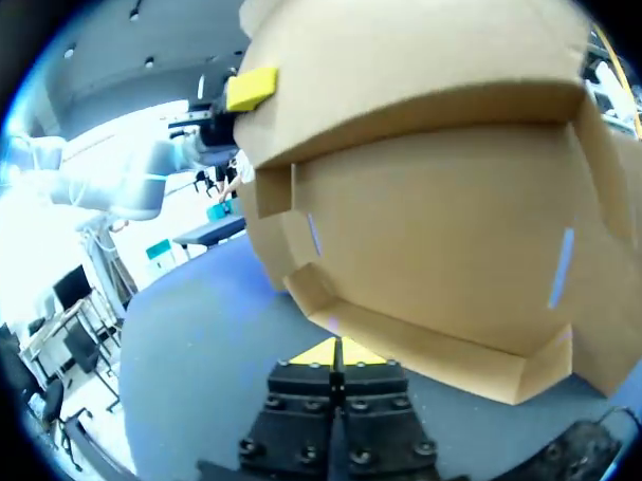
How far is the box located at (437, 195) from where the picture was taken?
That's 103 millimeters.
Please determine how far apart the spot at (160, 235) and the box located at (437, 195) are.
Estimated: 3077 millimeters.
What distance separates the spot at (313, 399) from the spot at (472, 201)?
Estimated: 113 millimeters.
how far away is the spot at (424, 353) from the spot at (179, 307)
Somewhere around 359 millimeters.
